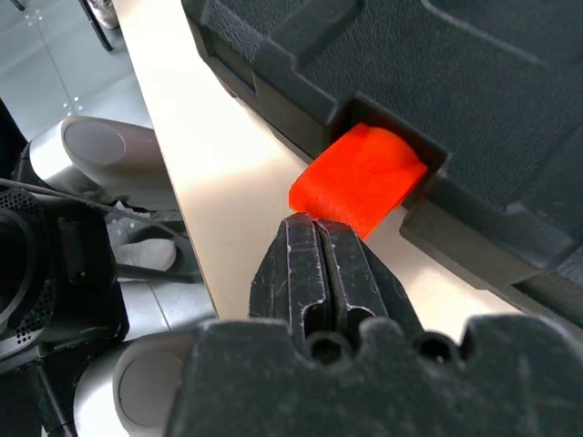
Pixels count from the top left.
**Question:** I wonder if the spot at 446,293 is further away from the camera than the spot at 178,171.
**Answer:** no

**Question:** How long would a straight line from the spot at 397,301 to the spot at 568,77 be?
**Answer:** 3.9 inches

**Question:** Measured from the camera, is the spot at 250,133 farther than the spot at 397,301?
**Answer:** yes

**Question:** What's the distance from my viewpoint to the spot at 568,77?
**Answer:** 4.3 inches

